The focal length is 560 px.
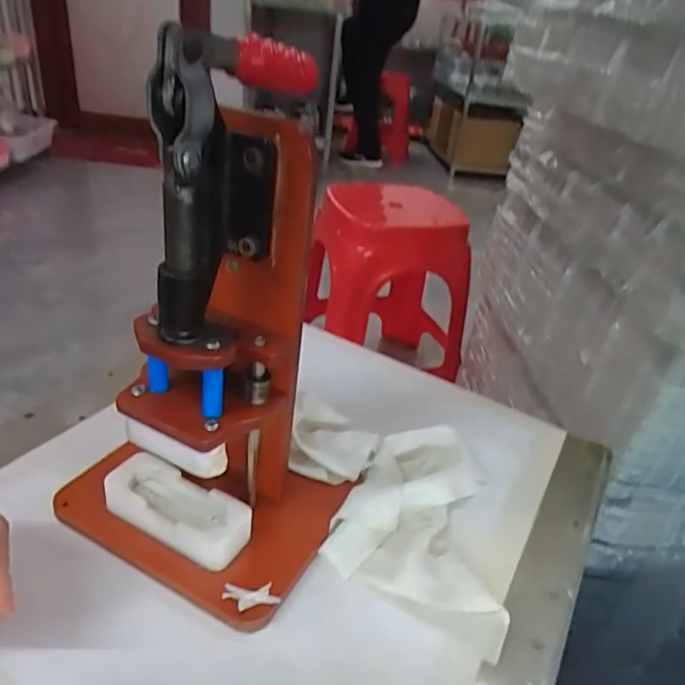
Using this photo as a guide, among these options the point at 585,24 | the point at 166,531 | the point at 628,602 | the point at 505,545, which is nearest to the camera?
the point at 166,531

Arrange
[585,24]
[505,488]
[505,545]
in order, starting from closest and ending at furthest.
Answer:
[505,545] → [505,488] → [585,24]

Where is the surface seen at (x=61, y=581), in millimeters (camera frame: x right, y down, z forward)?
(-157, 134, 313)

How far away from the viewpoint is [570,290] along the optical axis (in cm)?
62.9

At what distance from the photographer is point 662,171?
18.68 inches

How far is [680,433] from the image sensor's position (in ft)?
1.64

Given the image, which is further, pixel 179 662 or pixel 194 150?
pixel 179 662

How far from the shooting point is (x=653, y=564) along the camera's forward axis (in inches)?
24.53

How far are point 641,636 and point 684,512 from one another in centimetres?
21.9

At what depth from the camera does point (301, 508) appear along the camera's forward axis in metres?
0.37

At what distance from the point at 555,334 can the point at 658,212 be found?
0.648ft

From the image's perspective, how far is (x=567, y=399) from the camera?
0.61 metres

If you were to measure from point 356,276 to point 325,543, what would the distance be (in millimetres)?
872

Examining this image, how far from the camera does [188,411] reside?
0.29 m

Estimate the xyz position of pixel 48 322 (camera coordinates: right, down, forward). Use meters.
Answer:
(-0.846, -0.056, 1.607)

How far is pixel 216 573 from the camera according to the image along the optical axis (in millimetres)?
316

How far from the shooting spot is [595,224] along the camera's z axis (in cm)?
59.3

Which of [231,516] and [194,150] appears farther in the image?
[231,516]

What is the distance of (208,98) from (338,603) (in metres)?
0.27

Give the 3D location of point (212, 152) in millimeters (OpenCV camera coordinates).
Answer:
(-54, -79, 232)

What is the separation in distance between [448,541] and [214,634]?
6.09 inches

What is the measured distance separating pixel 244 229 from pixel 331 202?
2.968 ft

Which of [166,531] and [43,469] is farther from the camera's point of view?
[43,469]
